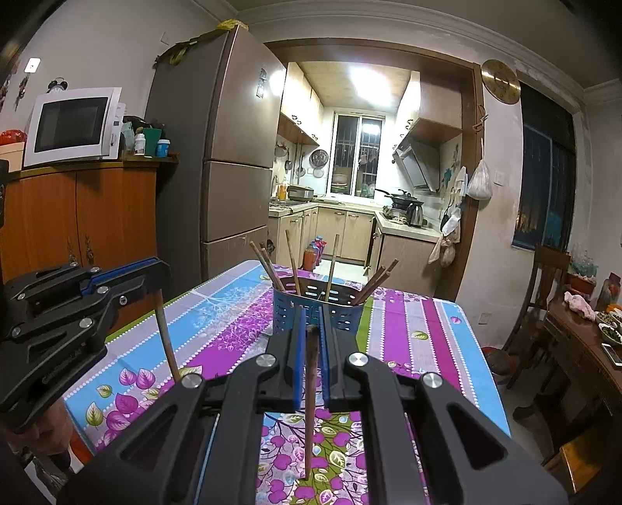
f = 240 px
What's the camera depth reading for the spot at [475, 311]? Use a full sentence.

The estimated depth of the spot at [475, 311] from the camera is 1412 mm.

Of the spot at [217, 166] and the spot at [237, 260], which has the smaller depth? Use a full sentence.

Depth-wise, of the spot at [217, 166] and the spot at [237, 260], the nearer is the spot at [217, 166].

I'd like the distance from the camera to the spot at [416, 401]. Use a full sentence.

The spot at [416, 401] appears at a camera distance of 63 mm.

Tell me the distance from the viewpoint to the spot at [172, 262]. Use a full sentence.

In this image, the depth of the spot at [172, 262] is roughly 1057 mm.

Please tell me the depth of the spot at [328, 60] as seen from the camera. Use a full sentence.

The depth at the spot at [328, 60] is 1378 mm.

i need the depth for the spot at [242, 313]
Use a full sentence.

Along the camera's viewing axis, the spot at [242, 313] is 540 mm out.

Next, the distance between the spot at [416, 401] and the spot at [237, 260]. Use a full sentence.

The distance from the spot at [416, 401] to the spot at [237, 260] is 1208 mm.

